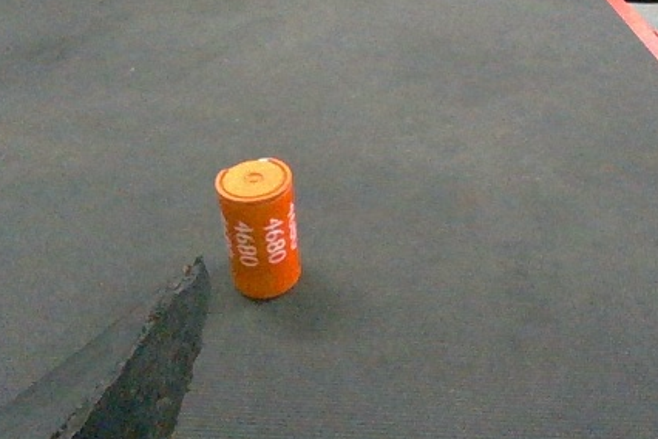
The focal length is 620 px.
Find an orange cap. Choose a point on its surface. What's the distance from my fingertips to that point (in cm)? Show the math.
Where the fingertips would meet: pixel (443, 289), depth ≈ 10.1 cm
Orange cap: pixel (260, 228), depth ≈ 36.5 cm
Ahead = object depth - fingertip depth = 36.5 - 10.1 = 26.4 cm
Right of the fingertips ≈ -8.4 cm
Down from the fingertips ≈ 2.4 cm
Total distance = sqrt(ahead^2 + right^2 + down^2) = sqrt(26.4^2 + (-8.4)^2 + 2.4^2) = 27.8 cm
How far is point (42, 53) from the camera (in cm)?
74.0
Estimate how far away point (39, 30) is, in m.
0.806
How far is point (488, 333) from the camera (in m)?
0.378
